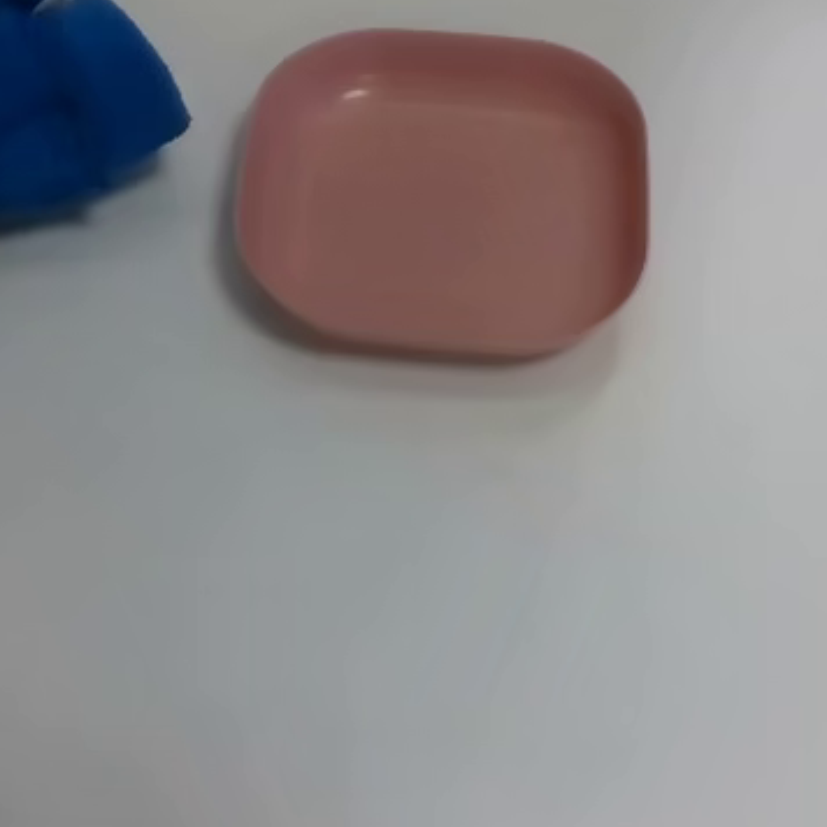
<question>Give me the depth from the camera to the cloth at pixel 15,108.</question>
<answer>Its depth is about 450 millimetres.</answer>
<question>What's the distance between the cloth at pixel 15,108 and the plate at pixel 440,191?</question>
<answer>The distance is about 150 millimetres.</answer>
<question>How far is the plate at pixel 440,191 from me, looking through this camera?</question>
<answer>The plate at pixel 440,191 sits about 517 millimetres away.</answer>
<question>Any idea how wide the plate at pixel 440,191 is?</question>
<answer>About 146 millimetres, judging by the image.</answer>
